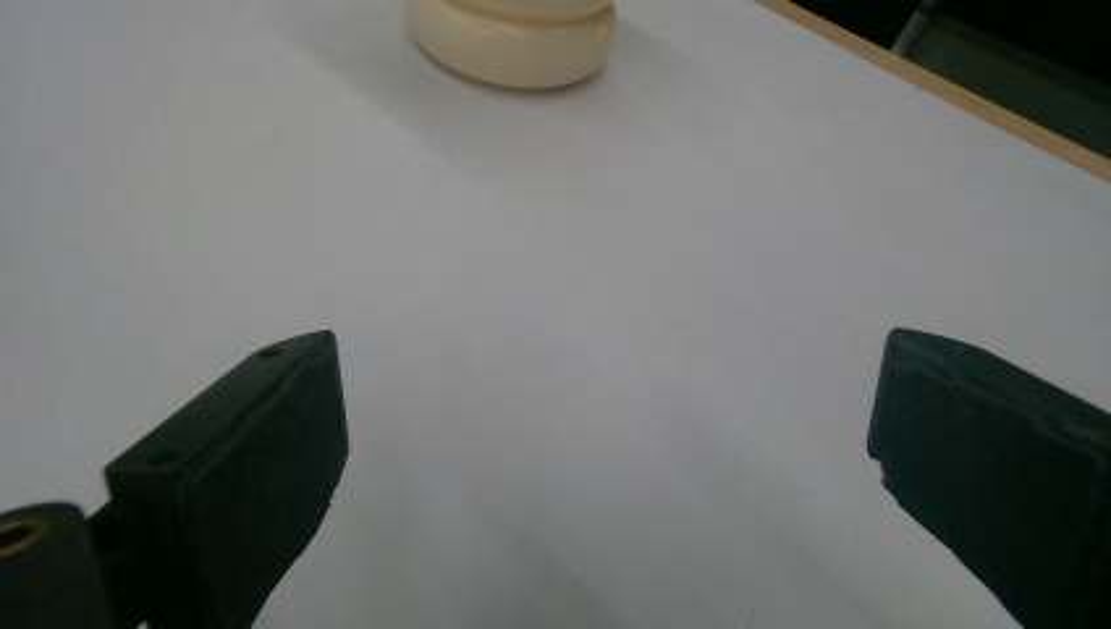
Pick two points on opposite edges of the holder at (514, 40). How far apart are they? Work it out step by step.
Real size ≈ 8.8 cm
Edges: (420, 45), (611, 45)
Size in pixels = 611 − 420 = 191 px
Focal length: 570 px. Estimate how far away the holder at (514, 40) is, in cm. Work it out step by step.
Depth = focal length × real size ÷ size in pixels = 570 × 8.8 ÷ 191 = 26.3 cm
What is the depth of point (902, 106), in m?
0.337
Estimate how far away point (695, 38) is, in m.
0.343
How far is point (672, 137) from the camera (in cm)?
26.6
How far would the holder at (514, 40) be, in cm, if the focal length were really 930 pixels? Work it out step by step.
Depth = focal length × real size ÷ size in pixels = 930 × 8.8 ÷ 191 = 42.8 cm
